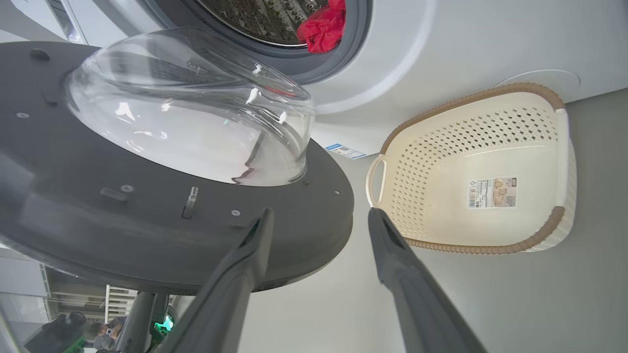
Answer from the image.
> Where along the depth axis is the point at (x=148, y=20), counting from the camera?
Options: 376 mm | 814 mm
376 mm
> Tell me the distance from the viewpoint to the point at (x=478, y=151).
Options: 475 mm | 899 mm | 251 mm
475 mm
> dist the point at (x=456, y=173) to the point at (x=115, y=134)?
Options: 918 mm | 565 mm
565 mm
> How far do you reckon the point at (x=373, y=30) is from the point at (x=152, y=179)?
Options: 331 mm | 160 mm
331 mm
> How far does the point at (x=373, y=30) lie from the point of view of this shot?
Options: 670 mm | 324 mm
324 mm
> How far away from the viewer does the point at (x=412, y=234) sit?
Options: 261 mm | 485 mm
485 mm
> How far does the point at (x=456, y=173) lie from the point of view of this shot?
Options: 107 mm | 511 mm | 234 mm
511 mm
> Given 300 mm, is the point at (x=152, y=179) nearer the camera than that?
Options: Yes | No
Yes
